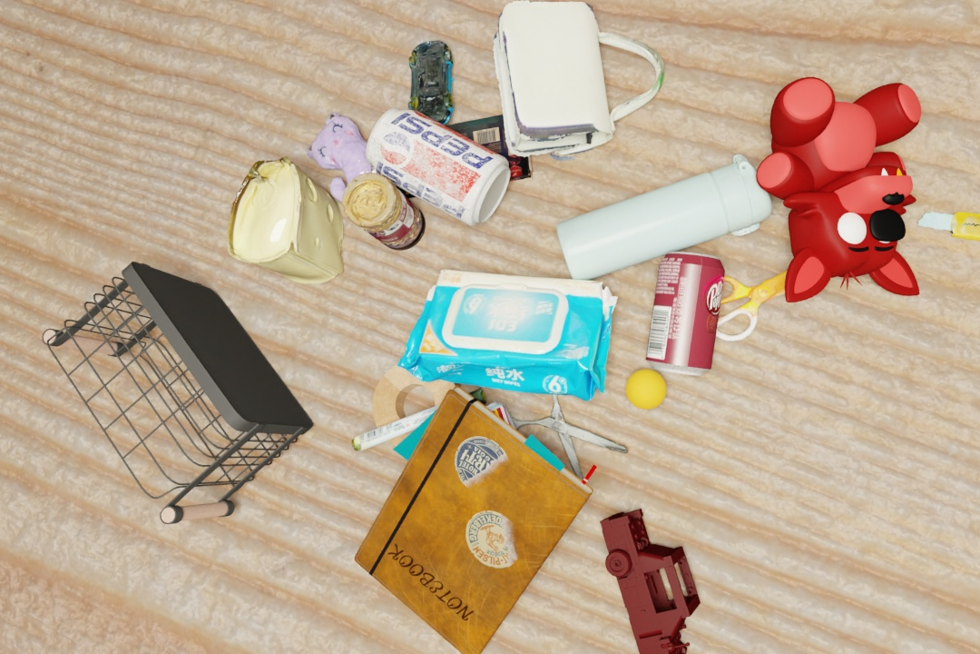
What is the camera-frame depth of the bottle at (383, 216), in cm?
86.9
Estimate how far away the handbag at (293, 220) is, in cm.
88.2
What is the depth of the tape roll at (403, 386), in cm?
87.3
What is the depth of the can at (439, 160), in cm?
86.1
